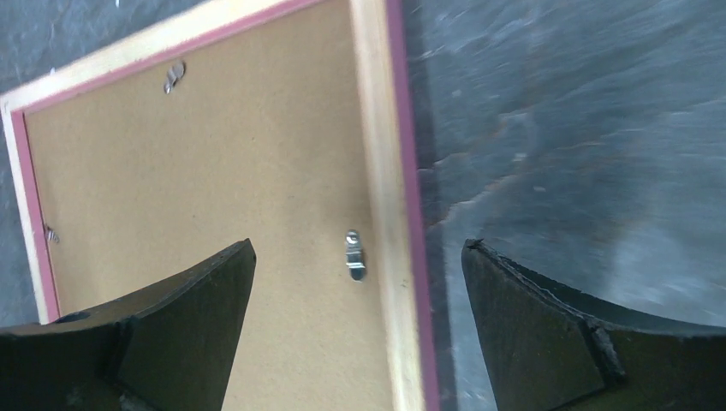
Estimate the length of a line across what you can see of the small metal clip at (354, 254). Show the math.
Physical size ≈ 2.5 cm
Endpoints: (352, 230), (357, 280)
Size in pixels = √((357 − 352)² + (280 − 230)²) = 50 px
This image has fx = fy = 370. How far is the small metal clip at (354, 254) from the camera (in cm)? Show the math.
Depth = focal length × physical size ÷ size in pixels = 370 × 2.5 ÷ 50 = 18.5 cm
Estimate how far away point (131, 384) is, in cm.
7.0
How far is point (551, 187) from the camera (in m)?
0.144
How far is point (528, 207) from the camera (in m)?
0.148
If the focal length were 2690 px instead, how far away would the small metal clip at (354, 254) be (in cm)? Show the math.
Depth = focal length × physical size ÷ size in pixels = 2690 × 2.5 ÷ 50 = 134.5 cm
